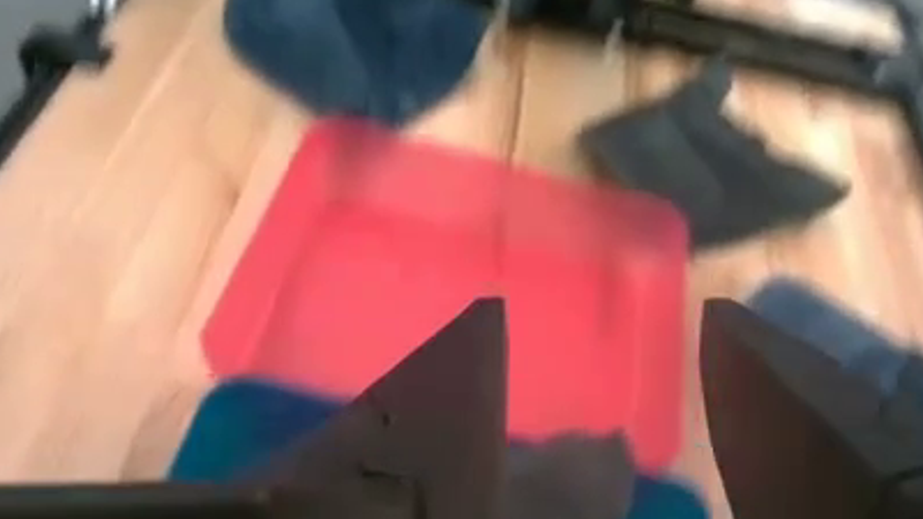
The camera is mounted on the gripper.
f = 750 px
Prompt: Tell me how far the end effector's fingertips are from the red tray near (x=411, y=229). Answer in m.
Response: 0.44 m

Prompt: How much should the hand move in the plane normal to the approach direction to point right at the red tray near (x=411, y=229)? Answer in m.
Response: left 0.10 m; down 0.15 m

